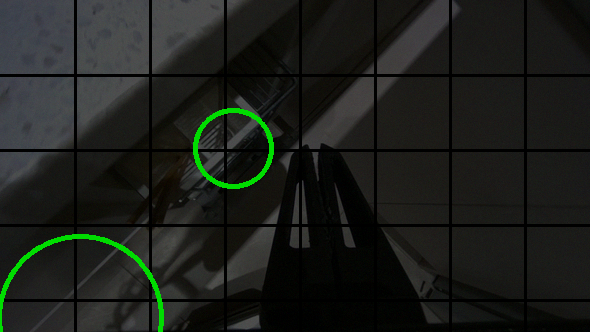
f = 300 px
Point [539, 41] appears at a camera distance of 11 in.
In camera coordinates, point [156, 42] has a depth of 4 in.
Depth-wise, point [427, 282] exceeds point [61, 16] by 37 in.
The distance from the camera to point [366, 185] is 35 in.
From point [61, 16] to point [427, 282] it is 46 in.
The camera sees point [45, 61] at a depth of 4 in.
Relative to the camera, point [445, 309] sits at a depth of 38 in.
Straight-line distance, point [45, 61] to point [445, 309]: 45 in.
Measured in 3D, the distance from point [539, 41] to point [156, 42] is 13 in.
